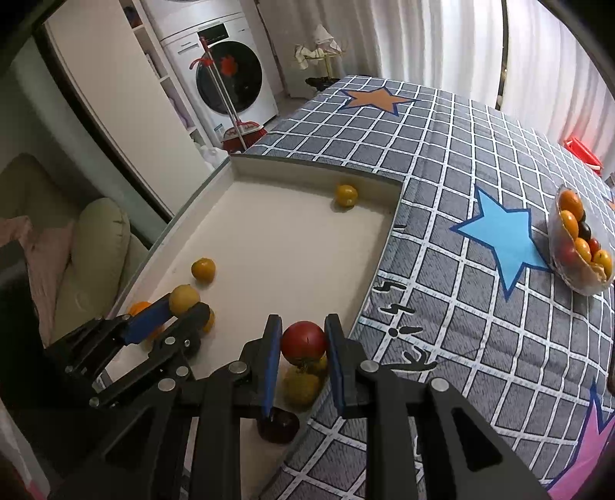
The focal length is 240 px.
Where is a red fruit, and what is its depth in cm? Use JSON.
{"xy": [304, 339], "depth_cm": 10.5}
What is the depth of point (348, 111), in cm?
33.6
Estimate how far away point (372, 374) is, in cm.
7.2
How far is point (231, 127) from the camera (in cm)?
110.8
